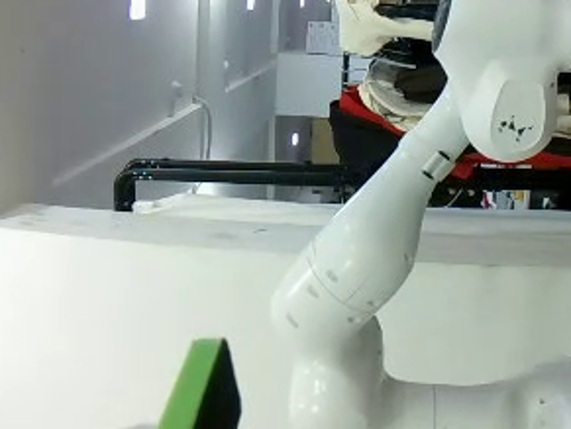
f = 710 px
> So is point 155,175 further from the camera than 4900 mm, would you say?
no
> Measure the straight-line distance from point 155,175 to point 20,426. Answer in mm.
About 973 mm.
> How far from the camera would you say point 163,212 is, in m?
Its depth is about 2.287 m.
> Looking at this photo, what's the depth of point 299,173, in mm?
Looks like 2037 mm.
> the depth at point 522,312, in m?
The camera is 1.862 m from point 522,312.
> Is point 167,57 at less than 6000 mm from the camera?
yes
